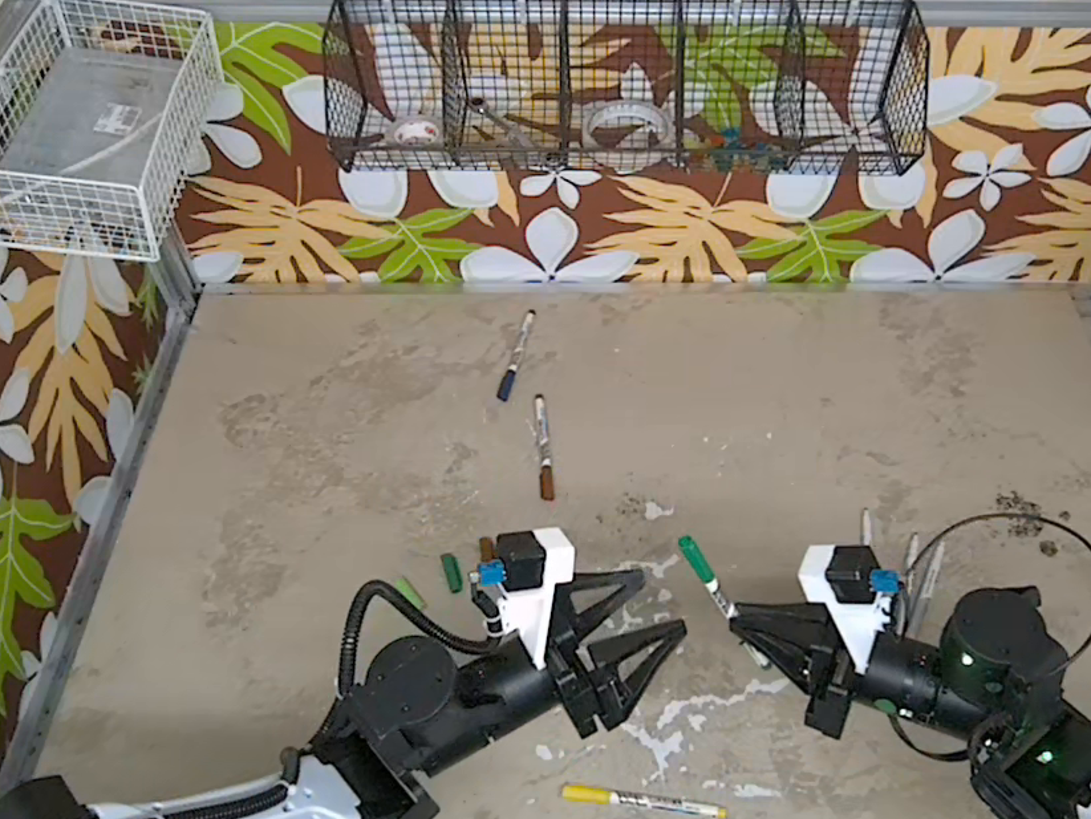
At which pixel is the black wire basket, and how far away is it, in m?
(454, 61), 0.976 m
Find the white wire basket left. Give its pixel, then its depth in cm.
(73, 121), 87.2 cm
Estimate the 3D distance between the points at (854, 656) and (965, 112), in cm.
66.3
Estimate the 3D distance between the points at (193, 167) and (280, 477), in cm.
38.1
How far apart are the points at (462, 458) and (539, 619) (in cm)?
43.8
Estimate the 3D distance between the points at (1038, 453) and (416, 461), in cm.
68.7
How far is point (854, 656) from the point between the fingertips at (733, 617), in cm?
10.7
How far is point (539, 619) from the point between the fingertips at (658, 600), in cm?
11.0
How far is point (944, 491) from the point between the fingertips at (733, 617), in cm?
40.1
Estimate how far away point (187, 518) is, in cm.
102.3
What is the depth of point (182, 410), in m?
1.123
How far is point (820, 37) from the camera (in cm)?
96.3
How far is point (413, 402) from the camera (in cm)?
111.9
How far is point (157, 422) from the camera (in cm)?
111.9
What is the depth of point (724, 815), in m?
0.832
